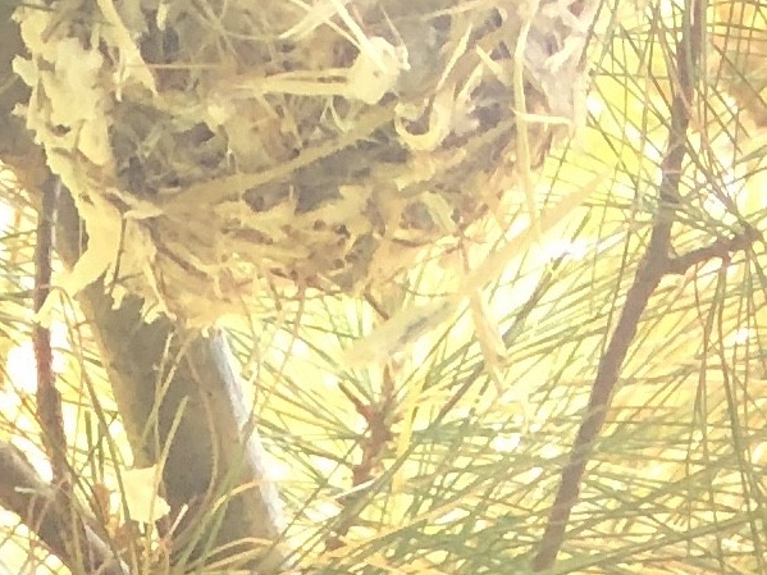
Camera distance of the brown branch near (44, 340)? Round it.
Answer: around 28 cm
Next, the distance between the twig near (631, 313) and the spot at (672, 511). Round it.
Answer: around 3 cm
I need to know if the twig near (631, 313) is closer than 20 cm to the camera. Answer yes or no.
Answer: no
